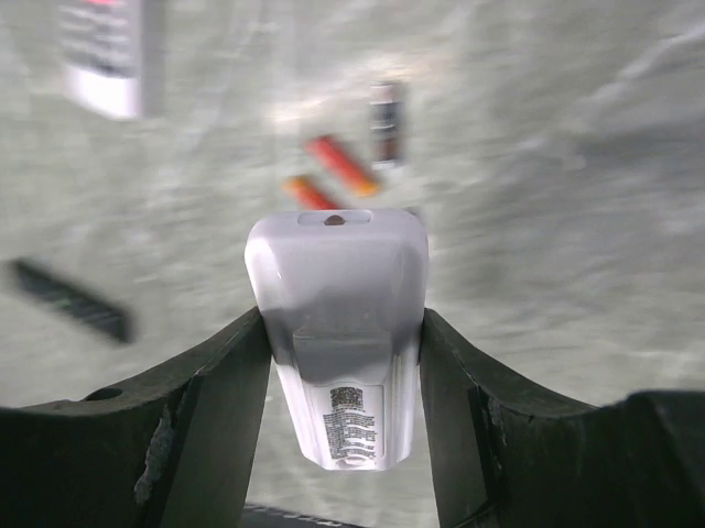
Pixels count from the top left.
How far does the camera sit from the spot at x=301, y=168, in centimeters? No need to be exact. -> 26 cm
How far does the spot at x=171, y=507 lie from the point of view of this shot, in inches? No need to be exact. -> 3 in
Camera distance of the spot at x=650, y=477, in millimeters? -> 34 mm
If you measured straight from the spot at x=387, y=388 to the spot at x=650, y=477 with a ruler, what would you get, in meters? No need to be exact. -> 0.11 m
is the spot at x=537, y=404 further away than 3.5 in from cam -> no
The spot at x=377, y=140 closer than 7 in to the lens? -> no
